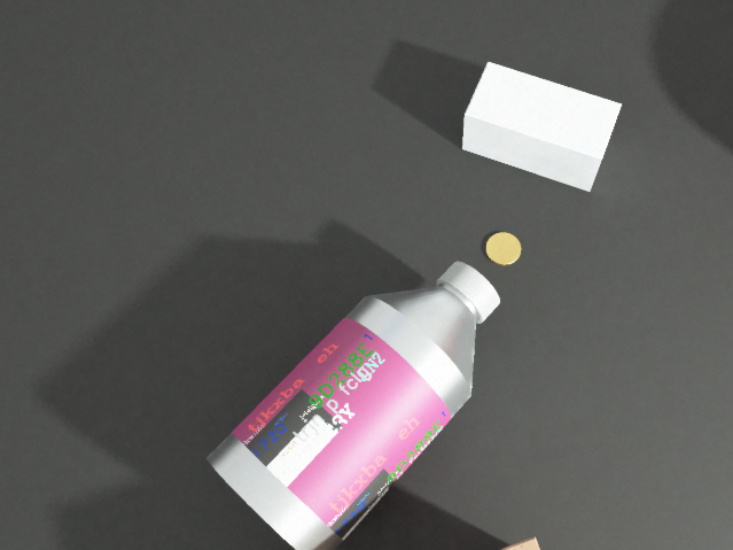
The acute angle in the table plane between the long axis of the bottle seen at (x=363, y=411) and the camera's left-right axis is 47 degrees.
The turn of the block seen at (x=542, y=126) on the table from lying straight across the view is 23 degrees.
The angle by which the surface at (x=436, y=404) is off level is 56 degrees.
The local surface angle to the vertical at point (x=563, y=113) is 90 degrees.
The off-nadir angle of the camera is 23 degrees.
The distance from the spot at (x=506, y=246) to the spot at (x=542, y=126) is 3 in.
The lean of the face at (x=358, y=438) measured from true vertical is 63 degrees.
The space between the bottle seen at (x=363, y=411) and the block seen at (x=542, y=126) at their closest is 3 in.
